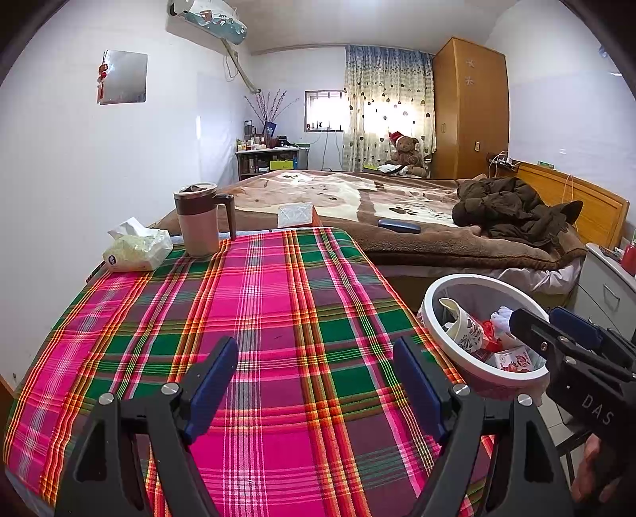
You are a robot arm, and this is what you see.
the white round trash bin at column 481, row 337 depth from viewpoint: 28.0 cm
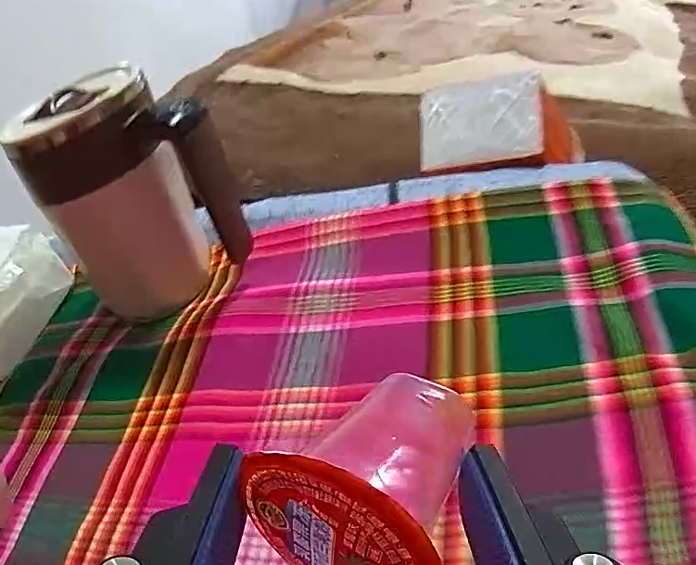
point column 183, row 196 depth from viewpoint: 30.5 cm
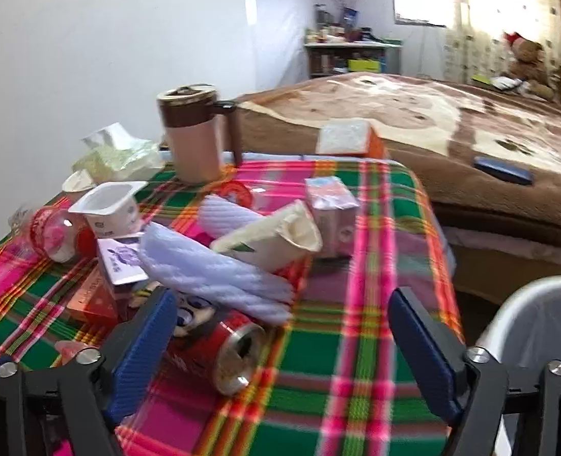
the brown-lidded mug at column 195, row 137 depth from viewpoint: 39.5 cm
